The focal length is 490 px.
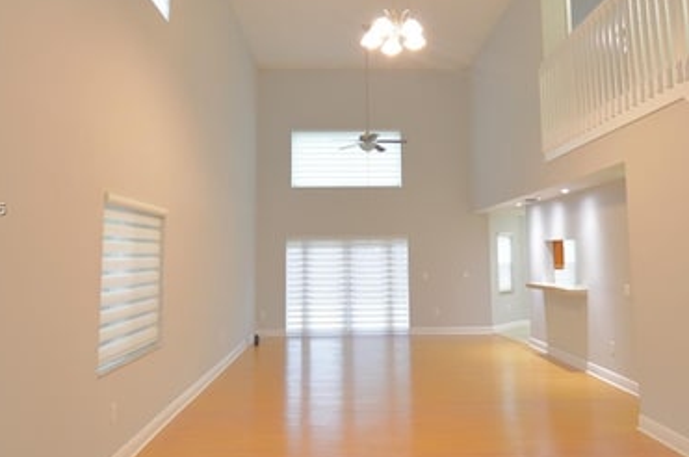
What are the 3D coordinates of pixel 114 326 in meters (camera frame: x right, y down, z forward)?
(-1.59, 0.67, 3.48)

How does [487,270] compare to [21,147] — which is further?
[487,270]

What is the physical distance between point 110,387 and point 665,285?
405cm

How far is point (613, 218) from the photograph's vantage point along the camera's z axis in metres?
5.33

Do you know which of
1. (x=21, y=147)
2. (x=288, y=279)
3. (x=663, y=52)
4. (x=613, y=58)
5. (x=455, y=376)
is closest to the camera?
(x=21, y=147)

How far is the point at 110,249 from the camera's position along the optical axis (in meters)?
3.45

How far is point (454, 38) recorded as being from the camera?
817 cm

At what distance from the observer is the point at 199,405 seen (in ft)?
16.2

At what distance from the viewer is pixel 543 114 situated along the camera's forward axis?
572cm

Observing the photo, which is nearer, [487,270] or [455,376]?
[455,376]

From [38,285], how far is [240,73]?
5.99 meters

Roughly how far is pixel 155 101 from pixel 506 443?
13.0 feet

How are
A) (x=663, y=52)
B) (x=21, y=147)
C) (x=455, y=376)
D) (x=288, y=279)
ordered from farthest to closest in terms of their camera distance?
1. (x=288, y=279)
2. (x=455, y=376)
3. (x=663, y=52)
4. (x=21, y=147)

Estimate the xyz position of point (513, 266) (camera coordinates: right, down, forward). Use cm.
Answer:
(355, 78, 1009)

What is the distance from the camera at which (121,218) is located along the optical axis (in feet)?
11.9

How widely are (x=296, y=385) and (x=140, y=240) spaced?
267cm

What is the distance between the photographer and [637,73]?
3865 mm

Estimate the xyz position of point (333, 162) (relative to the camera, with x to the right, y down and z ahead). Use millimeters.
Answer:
(-195, -1297, 9449)

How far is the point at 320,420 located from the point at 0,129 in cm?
334

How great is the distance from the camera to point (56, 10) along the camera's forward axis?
8.83ft

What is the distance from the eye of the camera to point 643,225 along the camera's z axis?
12.7 feet

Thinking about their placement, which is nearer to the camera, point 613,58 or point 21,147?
point 21,147

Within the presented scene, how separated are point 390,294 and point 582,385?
4.35 meters
